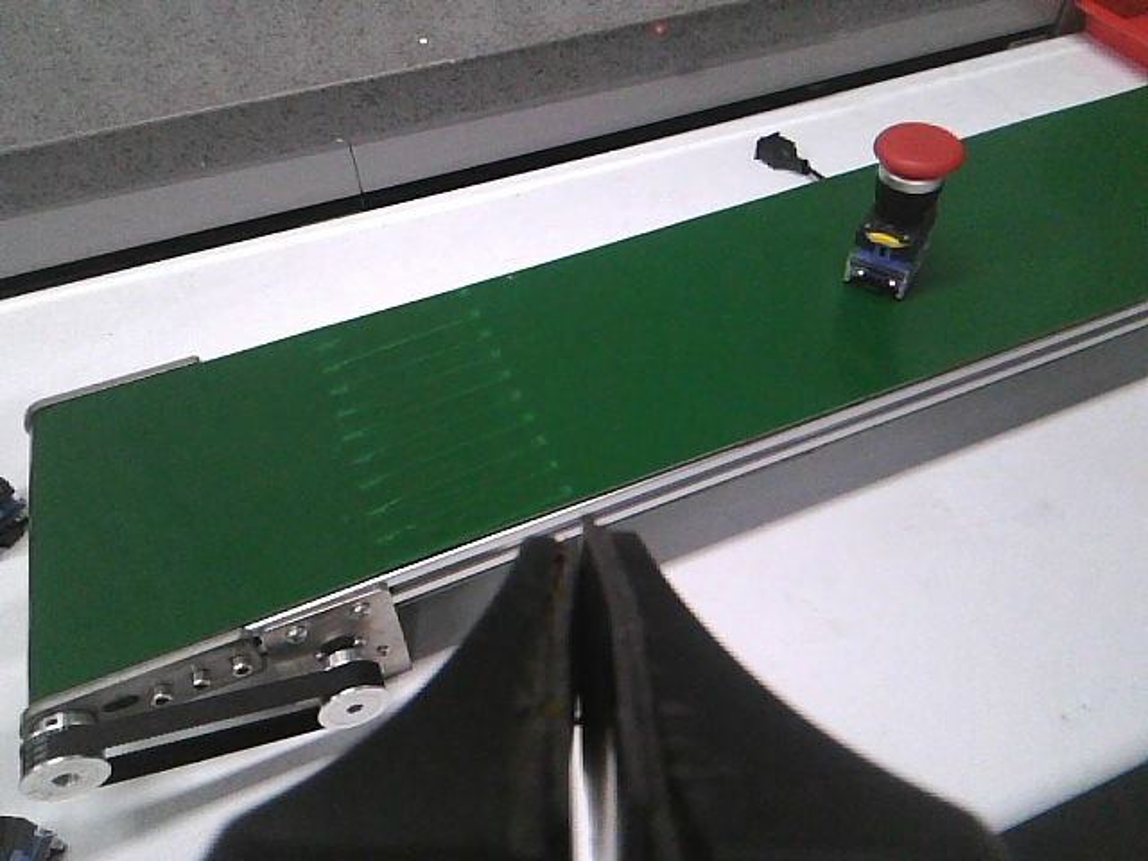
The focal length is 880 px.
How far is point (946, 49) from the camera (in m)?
0.709
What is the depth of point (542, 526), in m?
0.355
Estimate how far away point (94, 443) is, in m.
0.390
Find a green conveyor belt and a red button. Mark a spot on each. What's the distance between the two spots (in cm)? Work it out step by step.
Green conveyor belt: at (212, 494), depth ≈ 36.8 cm
Red button: at (915, 151), depth ≈ 37.1 cm
Difference across the image ≈ 32.7 cm
Depth difference = 37.1 - 36.8 = 0.3 cm
Straight-line distance = √(difference across the image² + depth difference²) = √(32.7² + 0.3²) = 32.7 cm
